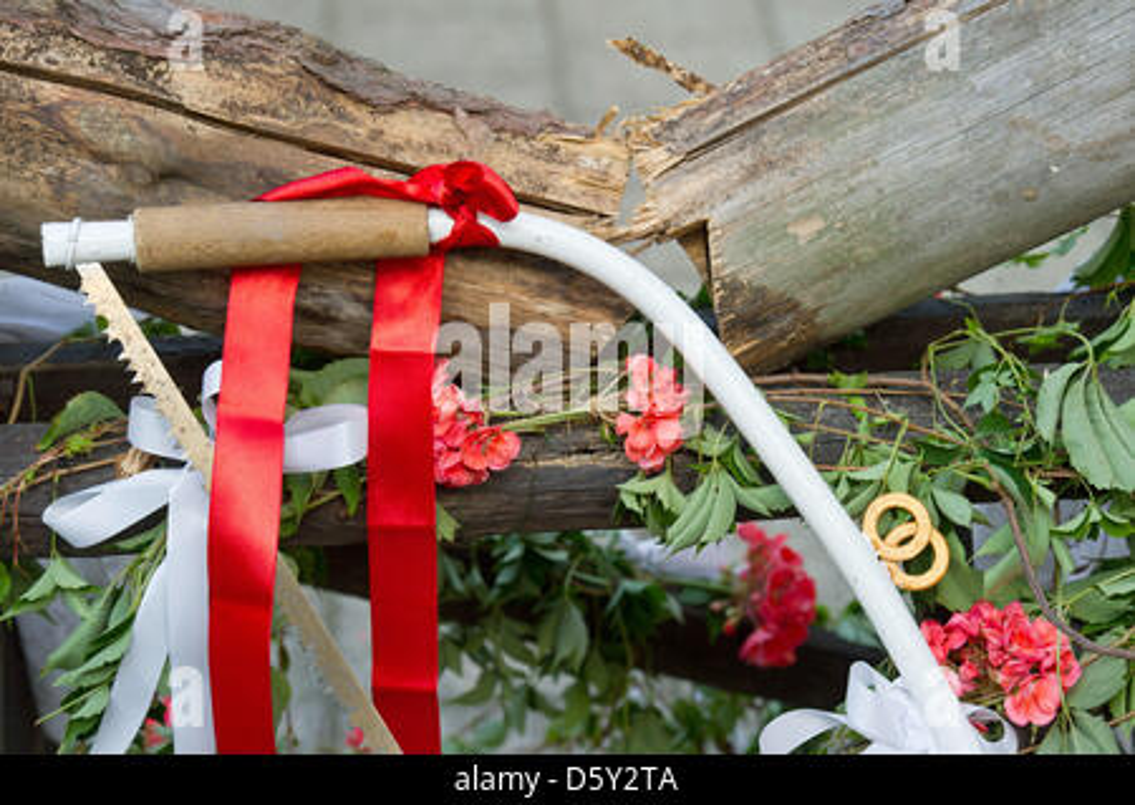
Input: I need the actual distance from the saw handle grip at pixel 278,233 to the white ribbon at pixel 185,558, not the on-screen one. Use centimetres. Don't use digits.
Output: Thirteen centimetres.
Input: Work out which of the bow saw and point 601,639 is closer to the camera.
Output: The bow saw.
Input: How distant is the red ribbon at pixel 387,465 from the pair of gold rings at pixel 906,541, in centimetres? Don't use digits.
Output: Twenty centimetres.
